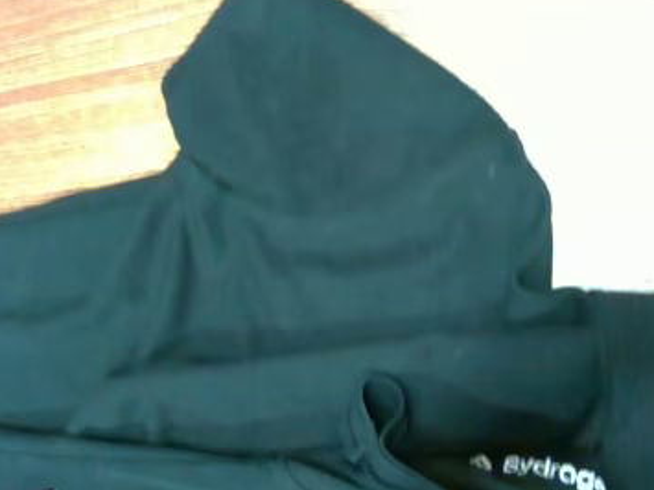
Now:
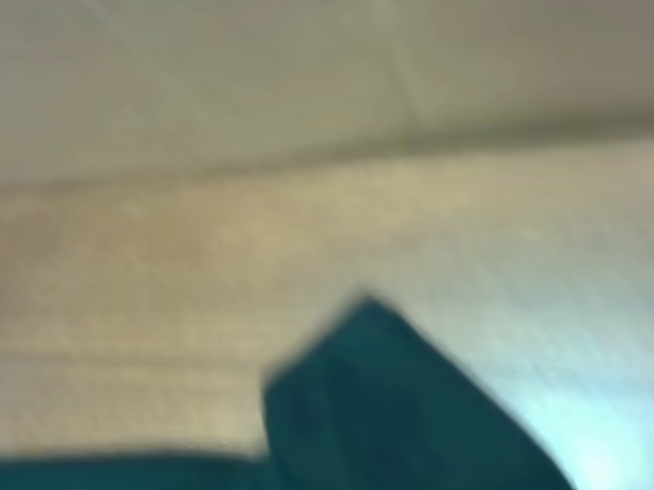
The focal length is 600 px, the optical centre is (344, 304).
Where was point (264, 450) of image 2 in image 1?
[176, 153]
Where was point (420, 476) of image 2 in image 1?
[347, 149]
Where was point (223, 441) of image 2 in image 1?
[136, 168]
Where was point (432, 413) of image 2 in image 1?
[351, 78]
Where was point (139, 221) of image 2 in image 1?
out of view
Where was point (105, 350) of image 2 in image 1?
out of view
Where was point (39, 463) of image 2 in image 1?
out of view
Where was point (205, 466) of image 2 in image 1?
[119, 191]
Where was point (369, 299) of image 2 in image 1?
out of view
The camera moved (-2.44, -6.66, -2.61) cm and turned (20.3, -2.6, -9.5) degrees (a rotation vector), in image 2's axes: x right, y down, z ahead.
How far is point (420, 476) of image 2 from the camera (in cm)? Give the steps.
In image 1: (347, 149)
Lens distortion: small
Without the rotation = (347, 149) rotated by (-20.3, 2.6, 9.5) degrees = (381, 369)
Disparity in y = 369 - 476 = -107 px
Pixels from centre = 369 - 304 = 65 px
Depth = (focal length * move down - pixels from centre * move ahead) / disparity = (600 * (-6.66) - 65 * (-2.61)) / (-107) = (-3996 - (-169.65)) / (-107) = -3826.35 / (-107) = 35.8 cm
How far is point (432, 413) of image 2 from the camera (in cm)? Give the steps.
In image 1: (351, 78)
Lens distortion: small
Without the rotation = (351, 78) rotated by (-20.3, 2.6, 9.5) degrees = (395, 305)
Disparity in y = 305 - 413 = -108 px
Pixels from centre = 305 - 304 = 1 px
Depth = (focal length * move down - pixels from centre * move ahead) / disparity = (600 * (-6.66) - 1 * (-2.61)) / (-108) = (-3996 - (-2.61)) / (-108) = -3993.39 / (-108) = 37.0 cm
